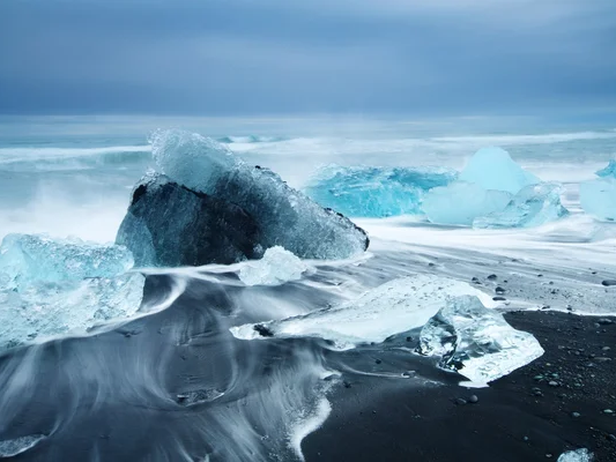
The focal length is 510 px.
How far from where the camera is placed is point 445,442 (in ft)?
5.85

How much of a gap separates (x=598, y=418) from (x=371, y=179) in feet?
20.5

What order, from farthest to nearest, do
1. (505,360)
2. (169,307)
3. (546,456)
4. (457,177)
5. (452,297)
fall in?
1. (457,177)
2. (169,307)
3. (452,297)
4. (505,360)
5. (546,456)

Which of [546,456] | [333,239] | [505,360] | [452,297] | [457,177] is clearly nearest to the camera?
[546,456]

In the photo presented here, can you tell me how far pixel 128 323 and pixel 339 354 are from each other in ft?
4.41

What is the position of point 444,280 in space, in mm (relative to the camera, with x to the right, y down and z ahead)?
(930, 335, 3473)

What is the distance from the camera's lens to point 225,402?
83.5 inches

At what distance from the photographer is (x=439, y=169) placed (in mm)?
8953

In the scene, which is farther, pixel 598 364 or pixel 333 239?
pixel 333 239

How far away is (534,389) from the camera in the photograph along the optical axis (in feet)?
6.90

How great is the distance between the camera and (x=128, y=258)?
430cm

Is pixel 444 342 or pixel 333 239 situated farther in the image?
pixel 333 239

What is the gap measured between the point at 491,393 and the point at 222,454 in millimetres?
1113

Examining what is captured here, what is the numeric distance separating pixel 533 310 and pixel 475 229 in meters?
3.53

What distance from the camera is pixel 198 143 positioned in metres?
4.87

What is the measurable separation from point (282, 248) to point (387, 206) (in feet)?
12.9

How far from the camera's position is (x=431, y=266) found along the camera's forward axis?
4532 millimetres

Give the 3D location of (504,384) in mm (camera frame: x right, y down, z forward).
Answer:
(836, 651, 2163)

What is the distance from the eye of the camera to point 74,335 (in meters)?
2.88

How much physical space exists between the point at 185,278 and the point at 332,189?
3981mm

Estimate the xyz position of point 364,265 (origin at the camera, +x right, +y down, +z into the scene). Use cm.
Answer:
(50, 30, 454)

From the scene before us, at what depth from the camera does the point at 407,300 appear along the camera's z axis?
3140 mm

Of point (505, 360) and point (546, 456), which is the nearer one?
point (546, 456)
